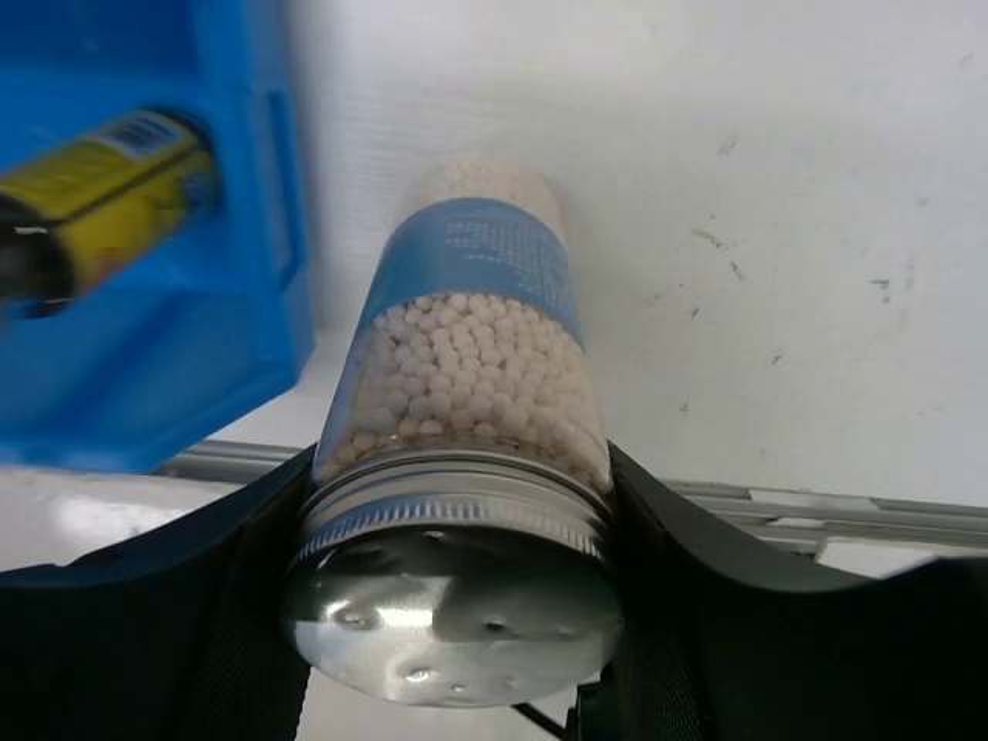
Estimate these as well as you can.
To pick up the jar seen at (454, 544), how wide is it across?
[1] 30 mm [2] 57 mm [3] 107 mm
2
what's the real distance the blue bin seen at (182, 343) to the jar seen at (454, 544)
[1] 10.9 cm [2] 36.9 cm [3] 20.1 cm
3
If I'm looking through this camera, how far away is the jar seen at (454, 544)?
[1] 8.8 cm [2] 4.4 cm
1
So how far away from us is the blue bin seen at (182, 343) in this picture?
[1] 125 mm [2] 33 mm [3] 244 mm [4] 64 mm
3
